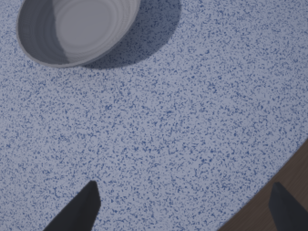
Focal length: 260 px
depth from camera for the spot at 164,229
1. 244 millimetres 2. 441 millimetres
1.
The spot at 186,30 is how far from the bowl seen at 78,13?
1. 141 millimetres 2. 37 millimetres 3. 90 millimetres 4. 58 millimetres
1.
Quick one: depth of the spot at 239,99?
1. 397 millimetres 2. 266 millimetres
2.
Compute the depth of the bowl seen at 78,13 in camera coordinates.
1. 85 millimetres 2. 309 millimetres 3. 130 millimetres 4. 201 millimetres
2.
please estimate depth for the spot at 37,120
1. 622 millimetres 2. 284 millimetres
2.
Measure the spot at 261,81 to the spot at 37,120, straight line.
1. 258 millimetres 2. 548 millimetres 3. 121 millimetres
1.
